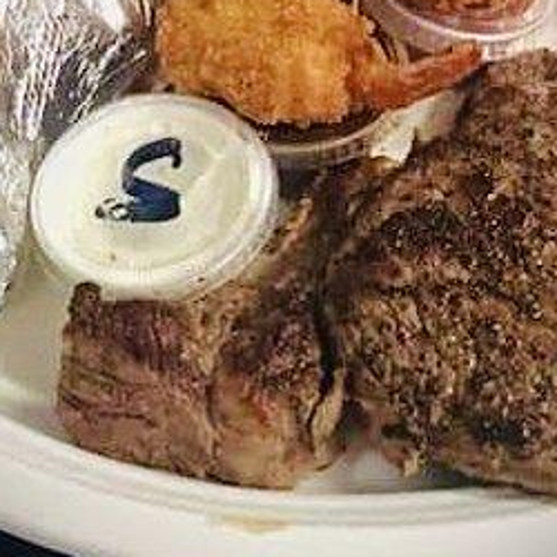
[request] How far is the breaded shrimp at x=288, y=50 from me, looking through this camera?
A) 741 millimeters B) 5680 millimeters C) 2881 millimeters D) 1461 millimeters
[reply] A)
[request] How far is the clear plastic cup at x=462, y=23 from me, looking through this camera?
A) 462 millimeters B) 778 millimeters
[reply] B)
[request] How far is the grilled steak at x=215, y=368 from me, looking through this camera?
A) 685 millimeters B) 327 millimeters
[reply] A)
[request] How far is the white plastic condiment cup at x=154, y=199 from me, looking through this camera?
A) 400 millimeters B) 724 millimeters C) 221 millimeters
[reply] B)
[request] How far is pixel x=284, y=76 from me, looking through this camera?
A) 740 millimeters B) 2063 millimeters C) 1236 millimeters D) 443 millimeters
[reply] A)
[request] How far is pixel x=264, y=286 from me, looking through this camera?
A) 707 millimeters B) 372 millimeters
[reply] A)
